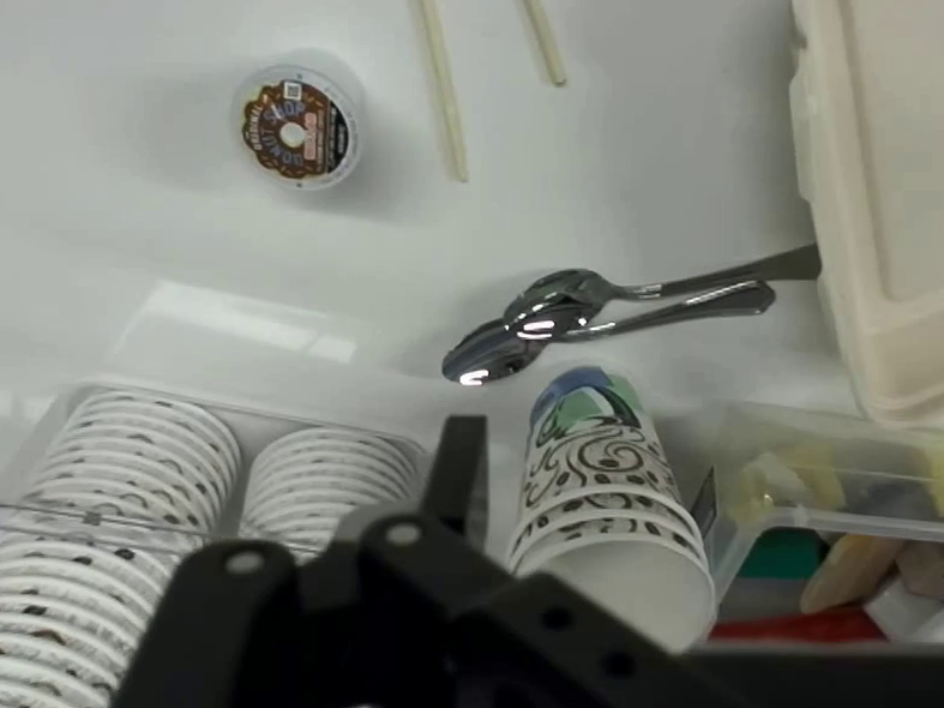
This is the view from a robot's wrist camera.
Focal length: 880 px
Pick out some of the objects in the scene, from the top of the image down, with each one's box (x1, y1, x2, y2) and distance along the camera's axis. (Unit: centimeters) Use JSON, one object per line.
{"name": "silver metal spoon", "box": [503, 244, 822, 340], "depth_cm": 42.4}
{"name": "silver metal spoon", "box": [441, 281, 775, 386], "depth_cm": 43.4}
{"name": "patterned paper cup", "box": [521, 367, 680, 514], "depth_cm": 41.3}

